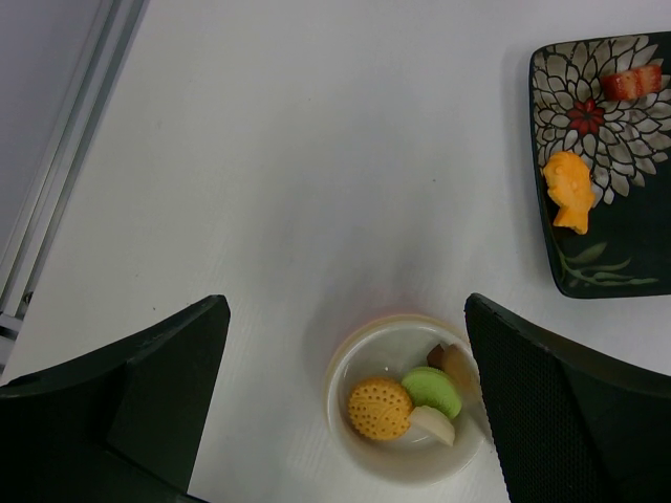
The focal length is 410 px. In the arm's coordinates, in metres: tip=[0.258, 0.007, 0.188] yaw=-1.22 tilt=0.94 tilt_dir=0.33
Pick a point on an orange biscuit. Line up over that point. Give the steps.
Orange biscuit: pixel (380, 410)
Where the gripper would land: (341, 292)
Offset right in the image ≈ 0.026 m
Offset up in the image ≈ -0.082 m
Image right, in the arm's axes = (cos(yaw), sin(yaw)) = (cos(-1.22), sin(-1.22)) = (0.344, -0.939)
Image up, in the arm's axes = (-sin(yaw), cos(yaw)) = (0.939, 0.344)
Move = offset right * image right + offset up * image up = 0.026 * (0.344, -0.939) + (-0.082) * (0.939, 0.344) = (-0.068, -0.053) m
Target = tip + move = (0.258, 0.007) + (-0.068, -0.053) = (0.190, -0.046) m
Distance to move = sqrt((-0.068)^2 + (-0.053)^2) = 0.086 m
Lined up already (within 0.02 m)? 0.086 >= 0.02, so no
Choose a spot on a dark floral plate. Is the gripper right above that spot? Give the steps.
Dark floral plate: pixel (613, 263)
Where the gripper would land: (341, 292)
Offset right in the image ≈ 0.208 m
Offset up in the image ≈ 0.021 m
Image right, in the arm's axes = (cos(yaw), sin(yaw)) = (cos(-1.22), sin(-1.22)) = (0.344, -0.939)
Image up, in the arm's axes = (-sin(yaw), cos(yaw)) = (0.939, 0.344)
Move = offset right * image right + offset up * image up = 0.208 * (0.344, -0.939) + 0.021 * (0.939, 0.344) = (0.091, -0.188) m
Target = tip + move = (0.258, 0.007) + (0.091, -0.188) = (0.349, -0.181) m
Distance to move = sqrt(0.091^2 + (-0.188)^2) = 0.209 m
Lined up (within 0.02 m)? 0.209 >= 0.02, so no
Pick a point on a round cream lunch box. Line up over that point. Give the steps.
Round cream lunch box: pixel (404, 398)
Where the gripper would land: (341, 292)
Offset right in the image ≈ 0.043 m
Offset up in the image ≈ -0.072 m
Image right, in the arm's axes = (cos(yaw), sin(yaw)) = (cos(-1.22), sin(-1.22)) = (0.344, -0.939)
Image up, in the arm's axes = (-sin(yaw), cos(yaw)) = (0.939, 0.344)
Move = offset right * image right + offset up * image up = 0.043 * (0.344, -0.939) + (-0.072) * (0.939, 0.344) = (-0.053, -0.065) m
Target = tip + move = (0.258, 0.007) + (-0.053, -0.065) = (0.205, -0.058) m
Distance to move = sqrt((-0.053)^2 + (-0.065)^2) = 0.084 m
Lined up already (within 0.02 m)? 0.084 >= 0.02, so no
